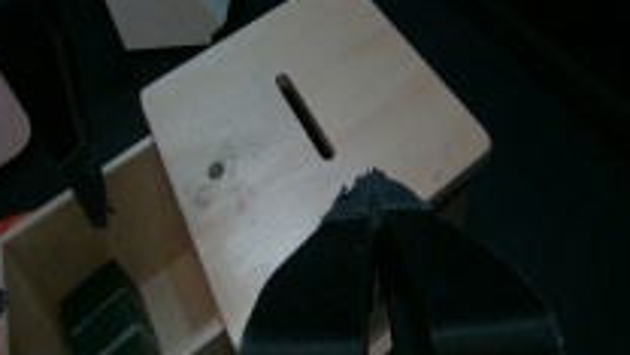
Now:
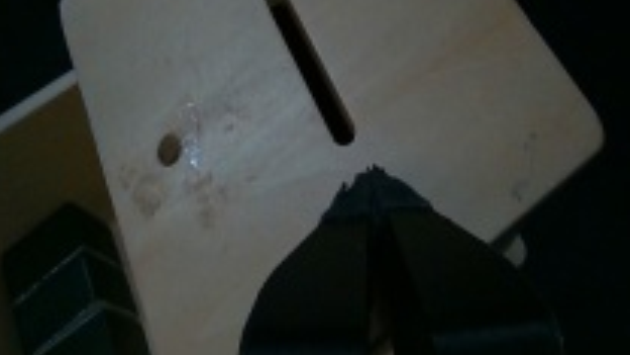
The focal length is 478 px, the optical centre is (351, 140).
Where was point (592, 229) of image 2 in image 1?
[526, 257]
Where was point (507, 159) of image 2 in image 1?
[430, 159]
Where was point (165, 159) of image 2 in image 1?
[213, 176]
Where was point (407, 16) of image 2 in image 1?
[367, 85]
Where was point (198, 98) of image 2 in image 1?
[234, 141]
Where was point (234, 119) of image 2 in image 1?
[258, 151]
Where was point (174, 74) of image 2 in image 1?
[218, 128]
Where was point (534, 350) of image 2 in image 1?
on the gripper
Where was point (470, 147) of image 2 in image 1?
[407, 154]
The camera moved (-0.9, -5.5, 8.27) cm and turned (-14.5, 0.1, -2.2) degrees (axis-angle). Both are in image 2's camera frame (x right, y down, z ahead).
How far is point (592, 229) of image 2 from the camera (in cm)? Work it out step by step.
In image 1: (526, 257)
Lens distortion: small, but non-square pixels can throw off triangulation
Estimated depth ~ 25.7 cm
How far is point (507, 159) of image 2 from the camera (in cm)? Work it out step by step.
In image 1: (430, 159)
Lens distortion: small
With the camera's turn undone = (430, 159) rotated by (14.5, -0.1, 2.2) degrees = (432, 40)
Parallax in y = 40 - 159 = -119 px
Pixels from centre = 40 - 140 = -100 px
Depth = (focal length * move down - pixels from centre * move ahead) / parallax = (478 * (-5.5) - (-100) * 8.27) / (-119) = (-2629 - (-827)) / (-119) = -1802 / (-119) = 15.1 cm
